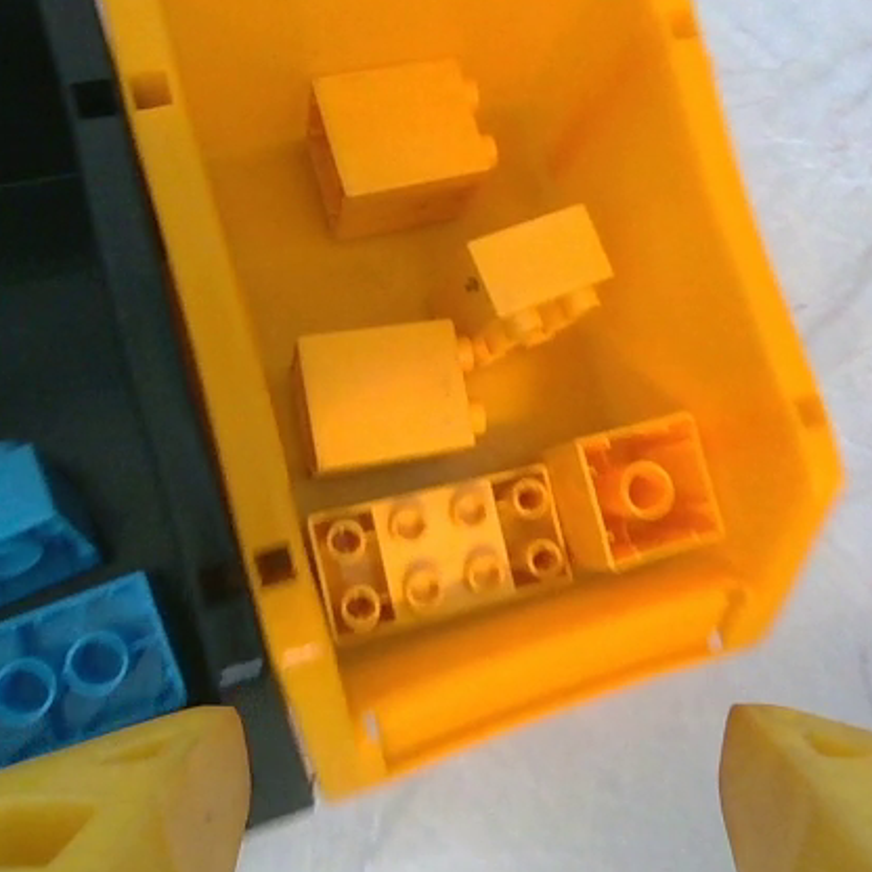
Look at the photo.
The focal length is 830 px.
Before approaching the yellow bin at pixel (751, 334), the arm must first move 2.3 inches to the right and 0.6 inches up.
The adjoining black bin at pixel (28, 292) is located 7.1 inches from the end effector's fingertips.
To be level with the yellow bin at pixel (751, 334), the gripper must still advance 4.0 inches.
